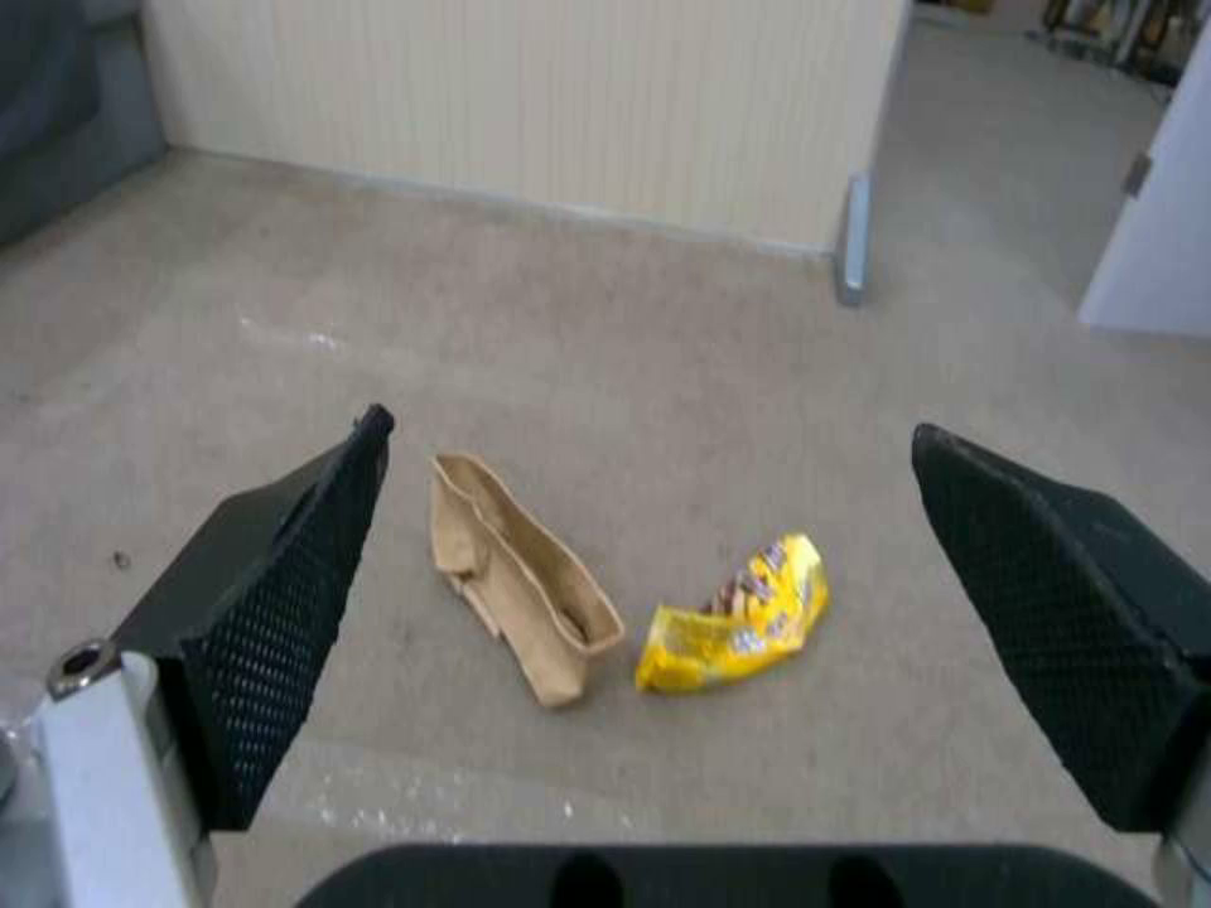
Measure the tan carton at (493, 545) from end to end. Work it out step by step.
Real span ≈ 20.3 cm
Opposite edges: (432, 465), (589, 670)
Span in pixels = √((589 − 432)² + (670 − 465)²) = 258 px
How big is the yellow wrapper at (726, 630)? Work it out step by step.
Real span ≈ 19.1 cm
Opposite edges: (635, 684), (825, 573)
Span in pixels = √((825 − 635)² + (684 − 573)²) = 220 px
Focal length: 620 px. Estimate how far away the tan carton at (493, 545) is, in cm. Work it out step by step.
Distance = focal length × real span / span in pixels = 620 × 20.3 / 258 = 48.8 cm
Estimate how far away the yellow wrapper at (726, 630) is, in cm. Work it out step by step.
Distance = focal length × real span / span in pixels = 620 × 19.1 / 220 = 53.8 cm
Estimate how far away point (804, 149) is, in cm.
100.4
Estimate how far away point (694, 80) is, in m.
0.979
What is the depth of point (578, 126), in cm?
103.0
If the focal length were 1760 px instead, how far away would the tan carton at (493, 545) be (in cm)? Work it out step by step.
Distance = focal length × real span / span in pixels = 1760 × 20.3 / 258 = 138.5 cm
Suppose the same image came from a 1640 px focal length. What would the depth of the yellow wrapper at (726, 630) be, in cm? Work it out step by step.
Distance = focal length × real span / span in pixels = 1640 × 19.1 / 220 = 142.4 cm
